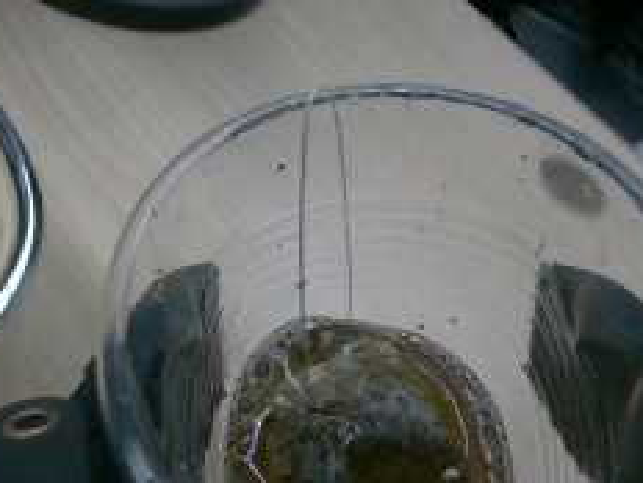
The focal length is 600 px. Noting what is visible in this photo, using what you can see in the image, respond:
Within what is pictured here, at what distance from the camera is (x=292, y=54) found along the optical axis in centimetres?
38.4

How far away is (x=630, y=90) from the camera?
6.012 feet

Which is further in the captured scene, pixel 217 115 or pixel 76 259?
pixel 217 115

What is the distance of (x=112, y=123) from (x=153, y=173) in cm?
3.7

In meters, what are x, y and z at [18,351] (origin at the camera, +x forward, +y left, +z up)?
(0.223, 0.113, -0.041)

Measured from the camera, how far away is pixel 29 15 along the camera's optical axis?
0.332 m

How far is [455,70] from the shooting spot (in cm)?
43.1

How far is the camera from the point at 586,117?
45.0 centimetres

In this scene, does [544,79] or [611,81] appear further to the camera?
[611,81]

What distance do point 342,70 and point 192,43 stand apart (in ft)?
0.310

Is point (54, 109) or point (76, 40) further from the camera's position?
point (76, 40)

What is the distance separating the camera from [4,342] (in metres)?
0.223

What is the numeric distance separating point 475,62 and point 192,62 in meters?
0.212

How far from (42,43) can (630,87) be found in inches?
74.86

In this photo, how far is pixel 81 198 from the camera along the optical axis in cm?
27.1

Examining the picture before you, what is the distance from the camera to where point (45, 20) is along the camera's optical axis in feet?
1.093

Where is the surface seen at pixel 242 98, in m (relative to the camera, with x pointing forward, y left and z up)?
(0.344, 0.045, 0.081)

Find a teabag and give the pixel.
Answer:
[367, 467]
